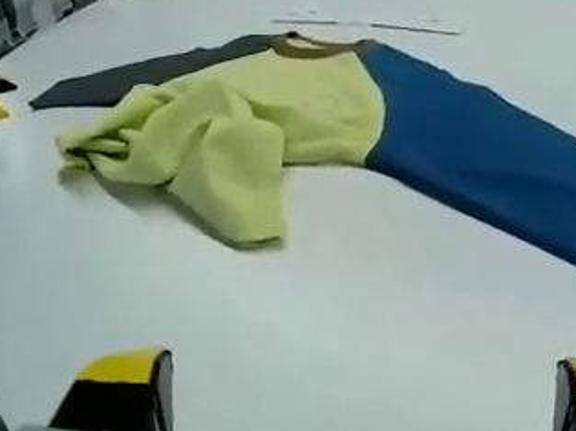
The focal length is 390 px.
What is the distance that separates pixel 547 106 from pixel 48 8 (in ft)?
20.397

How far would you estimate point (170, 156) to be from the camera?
26.1 cm

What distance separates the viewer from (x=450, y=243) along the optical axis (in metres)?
0.198

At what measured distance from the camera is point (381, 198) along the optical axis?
0.234 meters

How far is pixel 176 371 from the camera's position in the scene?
0.589 ft

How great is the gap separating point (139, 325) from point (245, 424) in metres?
0.086

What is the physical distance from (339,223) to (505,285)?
10.1cm

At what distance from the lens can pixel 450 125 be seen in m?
0.264

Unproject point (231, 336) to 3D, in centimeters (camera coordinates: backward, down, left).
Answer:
(-18.8, 6.1, 3.0)

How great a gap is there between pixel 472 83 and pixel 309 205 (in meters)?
0.204

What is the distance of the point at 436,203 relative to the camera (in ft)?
0.724

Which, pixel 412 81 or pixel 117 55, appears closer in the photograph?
pixel 412 81

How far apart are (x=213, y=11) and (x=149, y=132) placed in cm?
53.3

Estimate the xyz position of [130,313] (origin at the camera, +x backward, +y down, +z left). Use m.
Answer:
(-0.211, 0.058, 0.094)

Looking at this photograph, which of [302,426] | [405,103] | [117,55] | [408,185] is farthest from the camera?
[117,55]

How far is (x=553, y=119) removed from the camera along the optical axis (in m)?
0.252

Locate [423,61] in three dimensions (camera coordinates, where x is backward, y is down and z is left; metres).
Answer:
(-0.346, -0.154, -0.132)

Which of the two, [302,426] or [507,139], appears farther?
[507,139]

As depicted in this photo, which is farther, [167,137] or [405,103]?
[405,103]

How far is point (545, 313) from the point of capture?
0.153 metres

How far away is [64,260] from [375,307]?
8.76 inches

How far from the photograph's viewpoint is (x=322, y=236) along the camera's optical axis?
0.730 ft

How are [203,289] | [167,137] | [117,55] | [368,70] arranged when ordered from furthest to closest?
[117,55] → [368,70] → [167,137] → [203,289]
